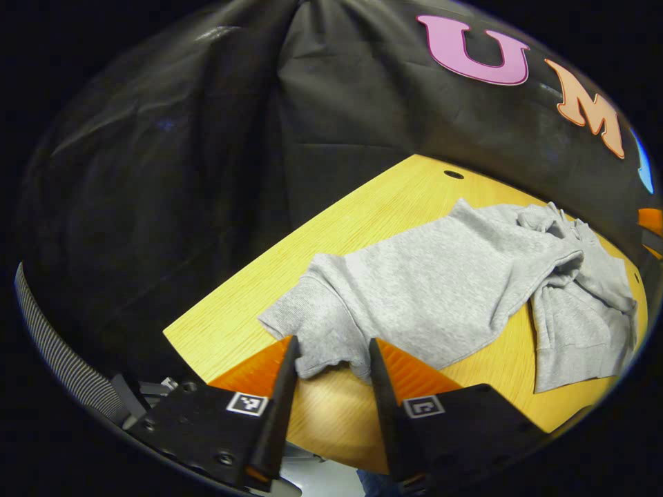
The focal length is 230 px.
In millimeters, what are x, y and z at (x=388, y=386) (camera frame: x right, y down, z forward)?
(26, 72, 81)

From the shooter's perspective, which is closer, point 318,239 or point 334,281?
point 334,281

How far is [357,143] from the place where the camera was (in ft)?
1.83

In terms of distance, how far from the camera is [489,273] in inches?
7.21

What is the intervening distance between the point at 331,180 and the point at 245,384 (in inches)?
25.51

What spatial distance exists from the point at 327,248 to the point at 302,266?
3.7 centimetres

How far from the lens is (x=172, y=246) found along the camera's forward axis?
37.2 centimetres

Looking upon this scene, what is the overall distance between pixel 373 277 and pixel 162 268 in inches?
16.84

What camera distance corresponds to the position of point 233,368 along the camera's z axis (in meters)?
0.09

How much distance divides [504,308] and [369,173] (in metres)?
0.56

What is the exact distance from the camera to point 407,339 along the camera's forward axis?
0.454ft

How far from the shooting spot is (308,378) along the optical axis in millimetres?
123

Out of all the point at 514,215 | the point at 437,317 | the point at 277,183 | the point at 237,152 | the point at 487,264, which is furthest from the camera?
the point at 277,183

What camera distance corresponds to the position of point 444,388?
7.1 centimetres

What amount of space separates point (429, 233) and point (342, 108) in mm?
512

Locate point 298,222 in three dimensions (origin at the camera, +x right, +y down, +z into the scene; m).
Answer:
(-0.121, -0.106, 0.782)

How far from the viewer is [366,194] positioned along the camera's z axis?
13.09 inches

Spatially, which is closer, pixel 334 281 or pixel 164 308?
pixel 334 281

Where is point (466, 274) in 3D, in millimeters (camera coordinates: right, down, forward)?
(131, 28, 184)

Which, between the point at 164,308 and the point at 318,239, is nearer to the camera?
the point at 318,239

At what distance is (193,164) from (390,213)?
0.39 meters

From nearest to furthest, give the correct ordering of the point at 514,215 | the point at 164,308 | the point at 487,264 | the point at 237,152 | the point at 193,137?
the point at 487,264
the point at 514,215
the point at 193,137
the point at 164,308
the point at 237,152

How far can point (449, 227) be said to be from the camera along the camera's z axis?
0.771 feet
